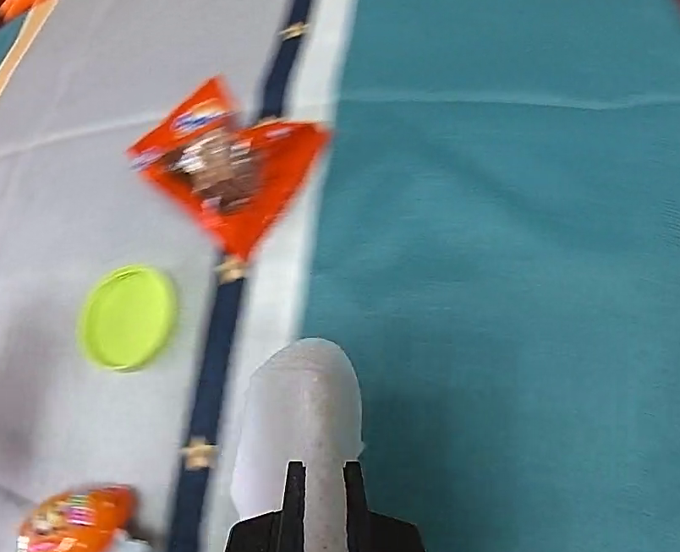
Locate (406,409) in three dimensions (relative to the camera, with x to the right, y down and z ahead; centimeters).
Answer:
(2.6, 5.2, 20.0)

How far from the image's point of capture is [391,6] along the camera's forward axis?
0.311m

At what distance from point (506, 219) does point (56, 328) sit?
0.243m

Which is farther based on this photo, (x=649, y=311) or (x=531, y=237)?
(x=531, y=237)

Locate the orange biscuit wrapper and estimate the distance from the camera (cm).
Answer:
(234,168), 23.1 cm

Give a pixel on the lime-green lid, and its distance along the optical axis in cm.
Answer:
(128, 317), 24.8 cm

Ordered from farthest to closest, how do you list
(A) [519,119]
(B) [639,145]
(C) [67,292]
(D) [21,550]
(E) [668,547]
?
(C) [67,292] > (A) [519,119] > (B) [639,145] > (D) [21,550] > (E) [668,547]

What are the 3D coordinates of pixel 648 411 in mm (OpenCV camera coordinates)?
(120, 48, 171)

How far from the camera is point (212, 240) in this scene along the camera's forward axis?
259mm

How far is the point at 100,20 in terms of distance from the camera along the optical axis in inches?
16.16

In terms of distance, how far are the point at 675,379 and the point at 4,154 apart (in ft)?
1.552

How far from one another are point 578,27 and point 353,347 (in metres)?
0.231

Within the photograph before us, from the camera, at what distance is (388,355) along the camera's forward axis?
0.211 metres

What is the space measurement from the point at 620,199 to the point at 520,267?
0.199 feet

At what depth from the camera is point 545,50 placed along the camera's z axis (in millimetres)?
262

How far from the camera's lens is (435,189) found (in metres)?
0.239

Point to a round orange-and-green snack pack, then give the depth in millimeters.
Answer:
(74, 537), 173 millimeters

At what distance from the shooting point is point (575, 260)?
207mm

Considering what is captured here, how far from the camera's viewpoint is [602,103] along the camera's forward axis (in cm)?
23.6

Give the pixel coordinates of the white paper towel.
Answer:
(309, 415)

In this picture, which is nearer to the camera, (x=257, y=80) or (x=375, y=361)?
(x=375, y=361)
